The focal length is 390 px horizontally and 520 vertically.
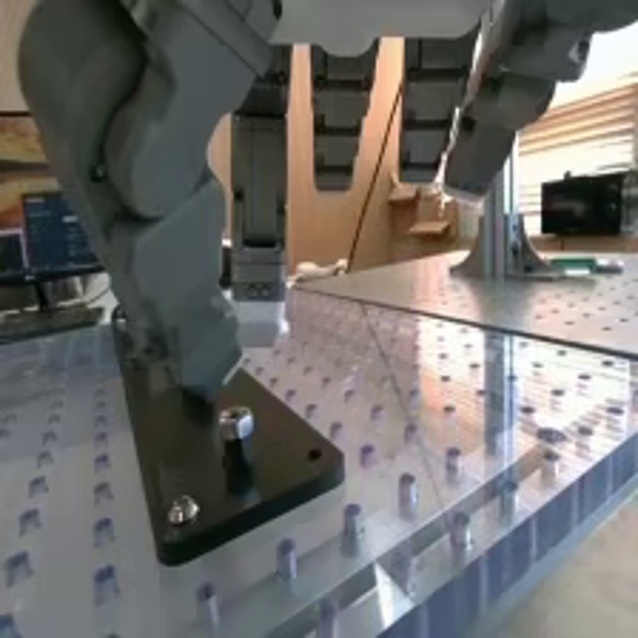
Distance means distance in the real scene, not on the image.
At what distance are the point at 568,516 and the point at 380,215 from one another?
3379 millimetres

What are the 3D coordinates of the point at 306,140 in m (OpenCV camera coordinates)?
(-0.130, -1.017, 2.977)

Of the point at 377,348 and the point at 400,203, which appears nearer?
the point at 377,348

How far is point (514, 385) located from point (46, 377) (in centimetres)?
33.6

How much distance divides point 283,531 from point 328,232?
10.065ft

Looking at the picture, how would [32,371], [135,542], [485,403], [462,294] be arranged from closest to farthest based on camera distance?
[135,542]
[485,403]
[32,371]
[462,294]

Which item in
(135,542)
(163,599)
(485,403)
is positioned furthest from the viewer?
(485,403)

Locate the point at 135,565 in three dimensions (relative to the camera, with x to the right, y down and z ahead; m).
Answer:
(-0.057, 0.057, 0.118)

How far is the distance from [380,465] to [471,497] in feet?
0.12

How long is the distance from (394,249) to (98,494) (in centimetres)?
344.5

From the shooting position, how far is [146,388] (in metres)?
0.23

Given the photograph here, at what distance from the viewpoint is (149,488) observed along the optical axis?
14.0 cm

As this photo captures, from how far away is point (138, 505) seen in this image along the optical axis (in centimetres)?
14.5

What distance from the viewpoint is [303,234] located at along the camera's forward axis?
118.85 inches

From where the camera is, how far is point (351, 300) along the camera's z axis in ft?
1.52

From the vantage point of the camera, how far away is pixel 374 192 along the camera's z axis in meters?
3.35

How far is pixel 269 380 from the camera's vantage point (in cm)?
24.8

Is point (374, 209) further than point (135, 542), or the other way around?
point (374, 209)

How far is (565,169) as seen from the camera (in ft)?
7.83

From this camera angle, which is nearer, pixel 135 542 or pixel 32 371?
pixel 135 542

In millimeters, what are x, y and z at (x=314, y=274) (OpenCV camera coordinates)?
(-61, -231, 2804)

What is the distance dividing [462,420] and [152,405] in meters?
0.16

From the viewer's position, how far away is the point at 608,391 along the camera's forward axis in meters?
0.18
